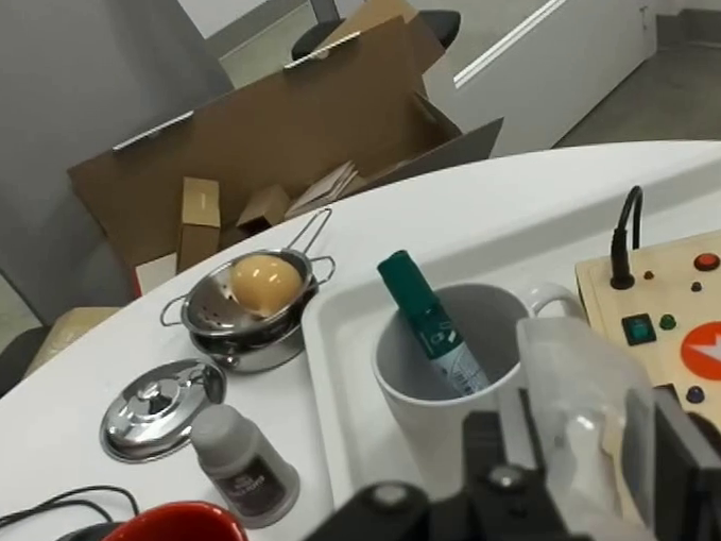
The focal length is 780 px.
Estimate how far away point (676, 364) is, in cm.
41.0
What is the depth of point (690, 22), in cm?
229.3
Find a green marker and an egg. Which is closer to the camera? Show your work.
Green marker: at (451, 358), depth ≈ 38.6 cm
Egg: at (268, 282), depth ≈ 56.0 cm
Depths: 38.6 < 56.0
Answer: green marker
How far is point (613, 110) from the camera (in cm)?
225.0
